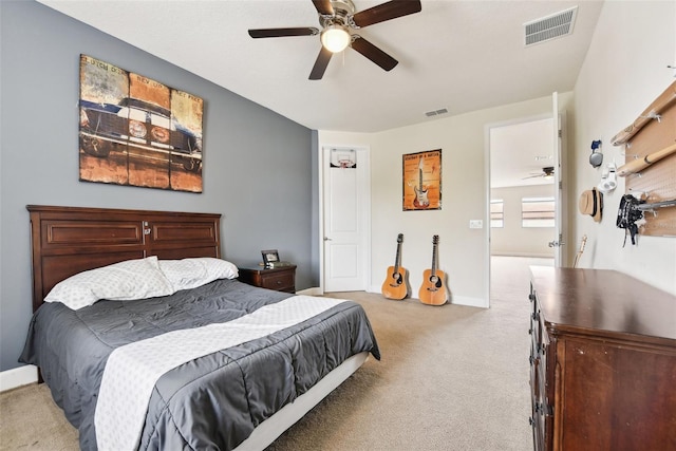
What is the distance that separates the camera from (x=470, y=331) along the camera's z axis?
119 inches

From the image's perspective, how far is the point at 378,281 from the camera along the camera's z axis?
4723 mm

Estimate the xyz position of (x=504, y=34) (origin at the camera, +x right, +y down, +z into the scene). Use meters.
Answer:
(1.35, -1.55, 2.34)

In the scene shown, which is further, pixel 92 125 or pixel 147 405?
pixel 92 125

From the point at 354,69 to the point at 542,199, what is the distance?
9575mm

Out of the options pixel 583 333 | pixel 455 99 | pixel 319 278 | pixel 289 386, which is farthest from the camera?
pixel 319 278

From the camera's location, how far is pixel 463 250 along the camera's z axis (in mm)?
4012

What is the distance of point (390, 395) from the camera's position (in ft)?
6.23

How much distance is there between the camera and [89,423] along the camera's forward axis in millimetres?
1250

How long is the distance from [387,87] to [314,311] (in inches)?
103

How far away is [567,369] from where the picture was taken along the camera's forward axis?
0.68m

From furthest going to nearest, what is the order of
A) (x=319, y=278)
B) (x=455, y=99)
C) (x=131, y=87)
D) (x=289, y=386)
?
(x=319, y=278), (x=455, y=99), (x=131, y=87), (x=289, y=386)

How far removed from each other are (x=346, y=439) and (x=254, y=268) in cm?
210

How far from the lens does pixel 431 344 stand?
106 inches

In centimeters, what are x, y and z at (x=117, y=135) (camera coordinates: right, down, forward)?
(-187, -76, 245)

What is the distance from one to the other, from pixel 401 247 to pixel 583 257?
89.6 inches

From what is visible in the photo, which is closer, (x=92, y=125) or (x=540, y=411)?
(x=540, y=411)

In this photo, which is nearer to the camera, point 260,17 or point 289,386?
point 289,386

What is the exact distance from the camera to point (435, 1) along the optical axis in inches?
79.0

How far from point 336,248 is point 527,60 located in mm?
3329

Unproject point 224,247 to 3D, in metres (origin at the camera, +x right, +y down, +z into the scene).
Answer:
(-1.32, 0.26, 3.35)

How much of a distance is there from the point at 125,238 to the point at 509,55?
3.79 meters

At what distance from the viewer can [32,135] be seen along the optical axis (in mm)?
2062
